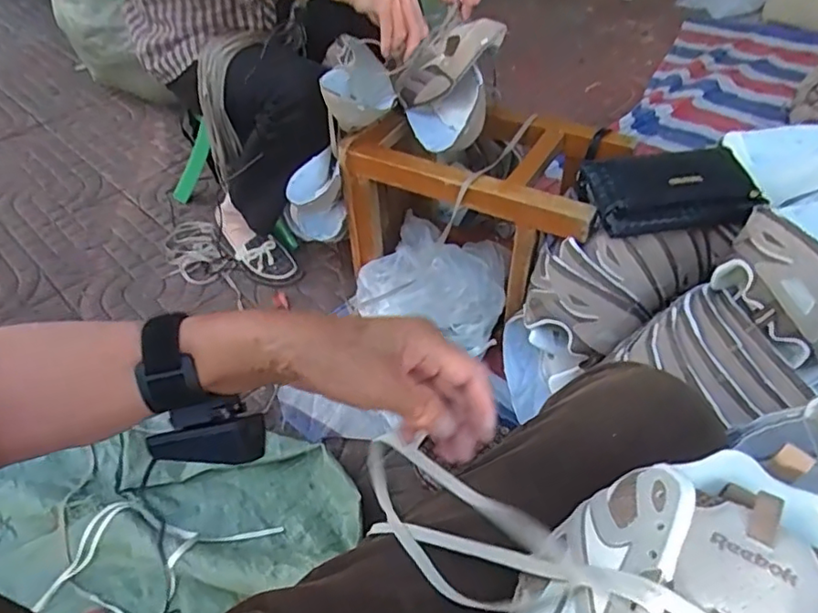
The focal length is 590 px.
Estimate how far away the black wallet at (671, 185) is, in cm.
75.5
